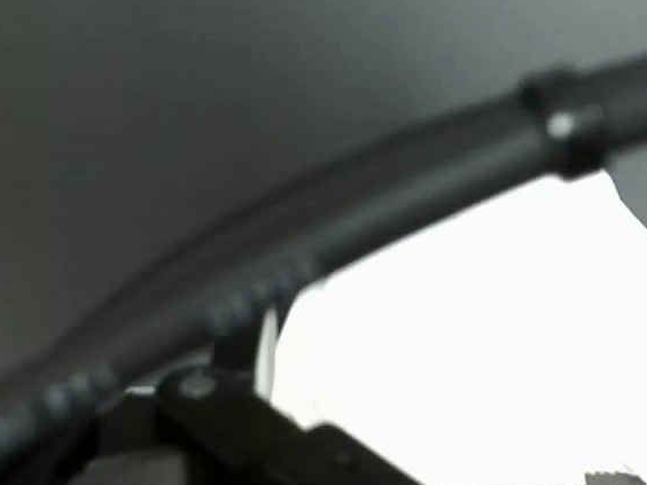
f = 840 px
- For this image, determine the depth of the spot at column 7, row 310.
- 28.3 cm
- Taking 20 cm as the threshold, is the spot at column 555, row 320 beyond it from the camera?
- yes
- need distance the spot at column 274, row 63 to the spot at column 7, row 310
- 12.1 cm
- Distance, the spot at column 396, row 251 to the spot at column 321, row 412?
- 6.1 cm
- Can you measure the spot at column 260, row 131 to the spot at column 357, row 312?
- 6.7 cm
- Range to the spot at column 274, row 63?
- 26.1 cm
- Does the spot at column 260, row 131 sit beyond the 10 cm mark from the camera?
- yes
- What's the distance from my viewpoint to the spot at column 321, row 412?
- 28.6 cm
